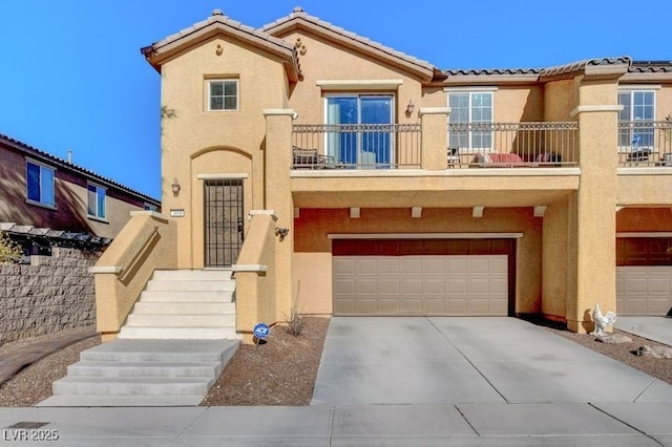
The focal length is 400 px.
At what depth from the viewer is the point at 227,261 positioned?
35.7 ft

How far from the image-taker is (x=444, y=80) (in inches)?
473

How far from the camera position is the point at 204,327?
7648 millimetres

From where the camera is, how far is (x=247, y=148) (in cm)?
1076

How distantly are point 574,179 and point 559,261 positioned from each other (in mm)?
2228

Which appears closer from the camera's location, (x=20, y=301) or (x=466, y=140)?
(x=20, y=301)

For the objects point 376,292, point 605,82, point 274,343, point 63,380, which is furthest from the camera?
point 376,292

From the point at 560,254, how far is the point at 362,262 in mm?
5134

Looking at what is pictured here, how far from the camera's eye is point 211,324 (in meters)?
7.72

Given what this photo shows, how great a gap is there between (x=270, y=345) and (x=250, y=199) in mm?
4519

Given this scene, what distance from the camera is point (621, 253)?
37.9ft

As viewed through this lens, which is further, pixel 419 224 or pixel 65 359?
pixel 419 224

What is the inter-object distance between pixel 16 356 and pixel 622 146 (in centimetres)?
1503

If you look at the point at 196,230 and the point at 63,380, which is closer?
the point at 63,380

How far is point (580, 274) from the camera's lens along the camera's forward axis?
30.5 feet

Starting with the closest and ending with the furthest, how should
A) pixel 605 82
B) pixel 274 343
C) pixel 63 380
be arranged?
1. pixel 63 380
2. pixel 274 343
3. pixel 605 82

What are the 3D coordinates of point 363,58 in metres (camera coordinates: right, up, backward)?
(0.82, 4.88, -11.89)

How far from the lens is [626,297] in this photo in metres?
11.5

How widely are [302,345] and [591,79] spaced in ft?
29.3

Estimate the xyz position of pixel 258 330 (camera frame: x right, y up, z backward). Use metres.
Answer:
(-1.37, -1.89, -7.13)

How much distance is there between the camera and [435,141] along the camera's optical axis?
31.2ft

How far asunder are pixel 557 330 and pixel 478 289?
90.6 inches

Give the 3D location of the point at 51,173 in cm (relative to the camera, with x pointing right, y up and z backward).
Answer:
(-1029, 181, -1461)
